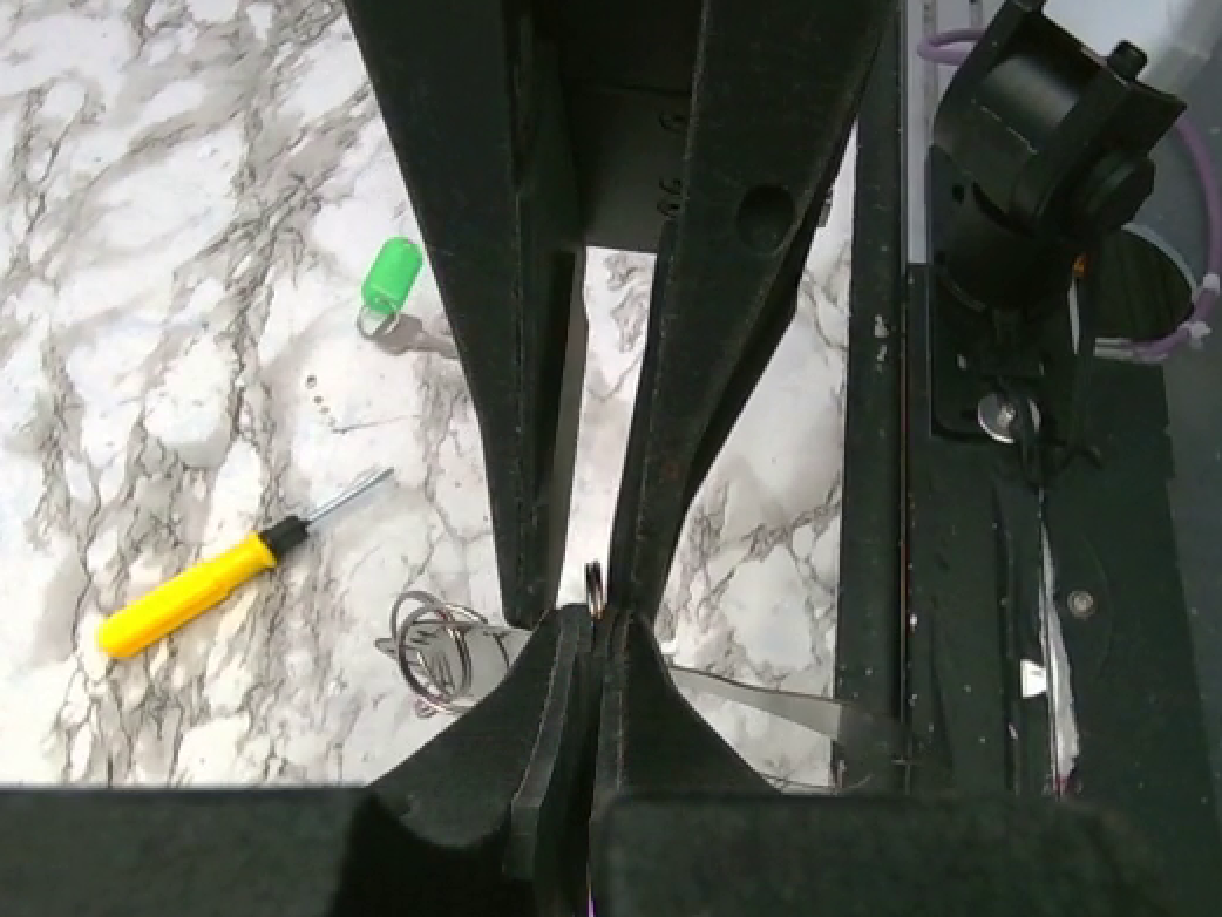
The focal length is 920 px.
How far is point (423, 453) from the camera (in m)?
0.452
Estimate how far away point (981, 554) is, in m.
0.422
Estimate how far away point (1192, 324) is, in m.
0.470
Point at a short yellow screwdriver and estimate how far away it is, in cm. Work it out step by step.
Location: (207, 582)
Opposite edges: (102, 648), (393, 469)
Apparent size = √((393 - 102)² + (648 - 469)²) = 342 px
Physical size ≈ 14.8 cm
Depth = focal length · physical size / apparent size = 920 · 14.8 / 342 = 39.8 cm
